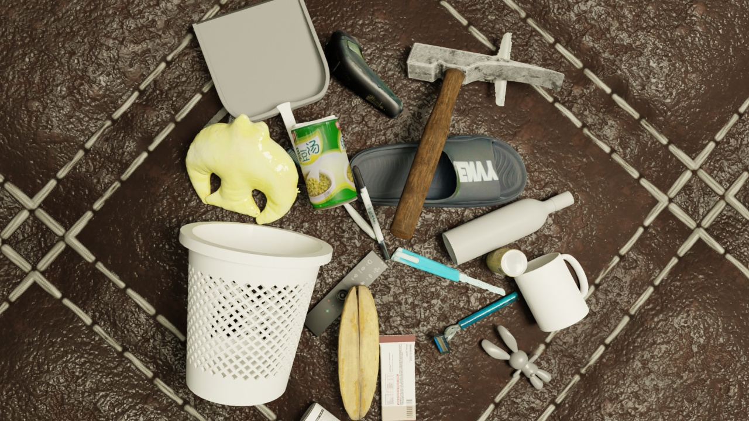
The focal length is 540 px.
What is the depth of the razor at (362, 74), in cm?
79.4
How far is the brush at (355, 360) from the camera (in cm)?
77.2
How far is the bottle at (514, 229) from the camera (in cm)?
78.9
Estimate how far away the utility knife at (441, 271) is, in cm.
80.0
